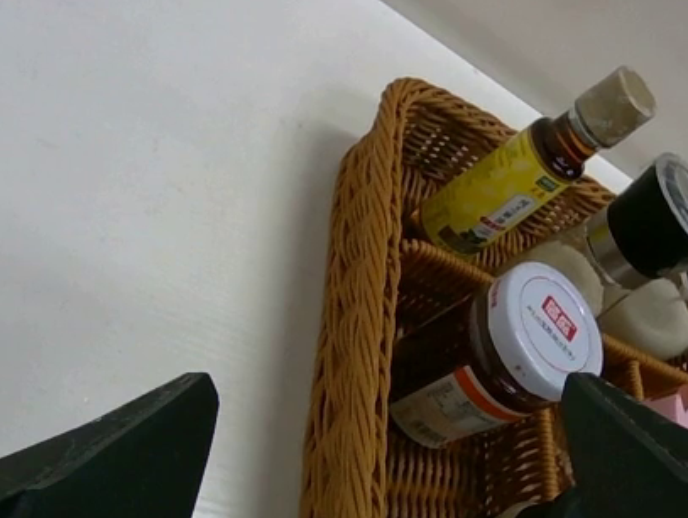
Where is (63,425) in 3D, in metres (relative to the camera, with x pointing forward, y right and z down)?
(0.252, -0.105, 0.063)

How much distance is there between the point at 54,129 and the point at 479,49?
37.2 cm

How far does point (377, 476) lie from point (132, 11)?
0.281 m

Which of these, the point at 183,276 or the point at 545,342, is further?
the point at 183,276

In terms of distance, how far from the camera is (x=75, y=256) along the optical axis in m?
0.288

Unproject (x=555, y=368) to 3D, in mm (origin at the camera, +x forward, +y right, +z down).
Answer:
(261, 87, 45)

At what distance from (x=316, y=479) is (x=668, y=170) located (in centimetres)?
23.3

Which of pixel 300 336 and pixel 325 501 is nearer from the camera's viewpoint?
pixel 325 501

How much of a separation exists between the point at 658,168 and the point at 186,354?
246mm

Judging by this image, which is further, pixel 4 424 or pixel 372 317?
pixel 372 317

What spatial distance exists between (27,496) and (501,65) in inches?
22.07

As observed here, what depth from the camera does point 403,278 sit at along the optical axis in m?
0.328

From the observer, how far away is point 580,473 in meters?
0.128

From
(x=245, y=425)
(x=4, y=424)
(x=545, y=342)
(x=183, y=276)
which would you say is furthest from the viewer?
(x=183, y=276)

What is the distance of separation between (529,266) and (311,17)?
0.871 feet

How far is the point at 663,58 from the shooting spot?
1.818ft

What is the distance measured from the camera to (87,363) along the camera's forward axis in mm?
269

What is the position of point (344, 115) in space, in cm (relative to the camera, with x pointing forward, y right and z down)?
(43.1, 0.1, -9.0)

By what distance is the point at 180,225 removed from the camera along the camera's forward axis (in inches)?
12.76

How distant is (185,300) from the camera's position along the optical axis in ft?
1.002

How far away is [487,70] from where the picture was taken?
571 millimetres

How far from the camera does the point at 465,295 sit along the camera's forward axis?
1.102 ft

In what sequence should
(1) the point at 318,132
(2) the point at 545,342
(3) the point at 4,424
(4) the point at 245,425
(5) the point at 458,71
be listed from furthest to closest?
(5) the point at 458,71
(1) the point at 318,132
(4) the point at 245,425
(2) the point at 545,342
(3) the point at 4,424
